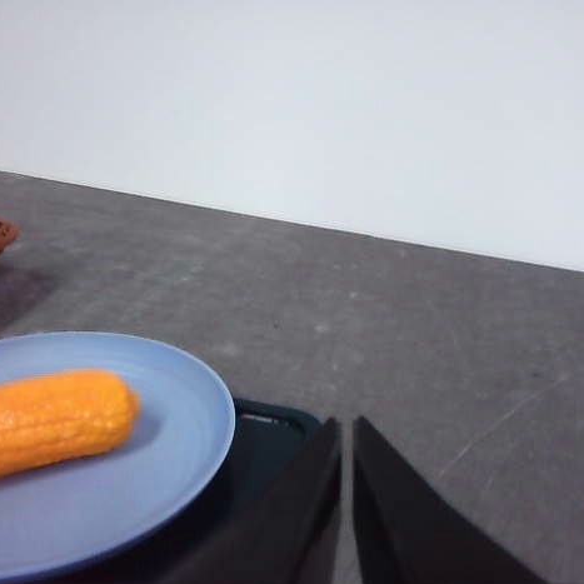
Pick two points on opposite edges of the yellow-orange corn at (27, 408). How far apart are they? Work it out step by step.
Actual size ≈ 4.6 cm
Opposite edges: (21, 379), (40, 464)
Apparent size = √((40 - 21)² + (464 - 379)²) = 87 px
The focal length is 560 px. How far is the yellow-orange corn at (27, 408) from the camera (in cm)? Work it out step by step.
Depth = focal length · actual size / apparent size = 560 · 4.6 / 87 = 29.6 cm
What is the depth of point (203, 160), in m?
0.748
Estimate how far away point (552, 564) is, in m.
0.302
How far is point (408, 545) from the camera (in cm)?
7.3
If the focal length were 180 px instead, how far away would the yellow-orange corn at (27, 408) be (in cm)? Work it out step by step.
Depth = focal length · actual size / apparent size = 180 · 4.6 / 87 = 9.5 cm
